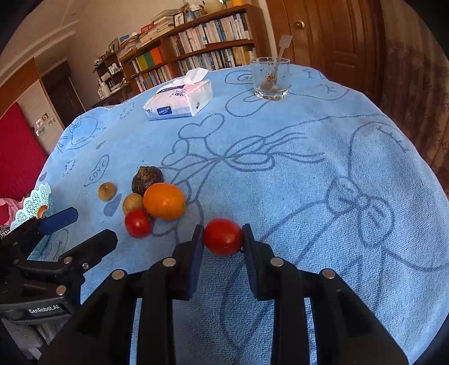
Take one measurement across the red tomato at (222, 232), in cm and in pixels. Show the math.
Actual size ≈ 2.7 cm
Endpoints: (222, 218), (222, 256)
Apparent size = 256 - 218 = 38 px
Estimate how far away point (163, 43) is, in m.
1.040
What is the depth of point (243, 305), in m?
0.099
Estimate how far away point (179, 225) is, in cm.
15.5
